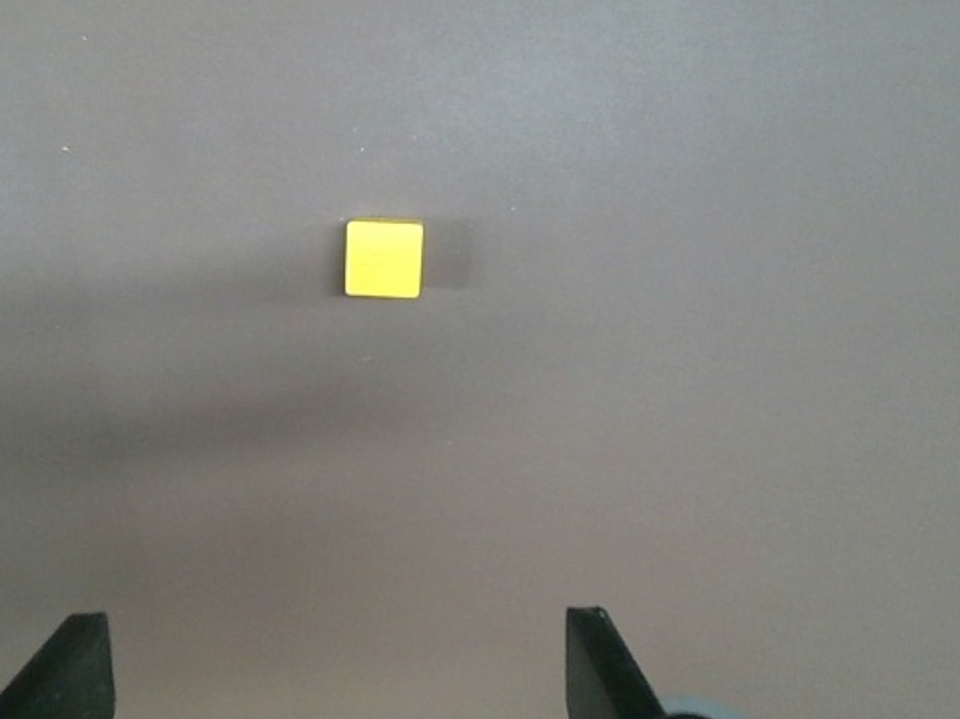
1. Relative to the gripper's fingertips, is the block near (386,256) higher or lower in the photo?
The block near (386,256) is higher in the photo.
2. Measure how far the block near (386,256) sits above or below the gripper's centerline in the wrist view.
2.9 inches up.
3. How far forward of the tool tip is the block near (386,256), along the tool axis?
14.4 inches ahead.
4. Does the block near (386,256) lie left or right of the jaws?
Going by the photo, right.
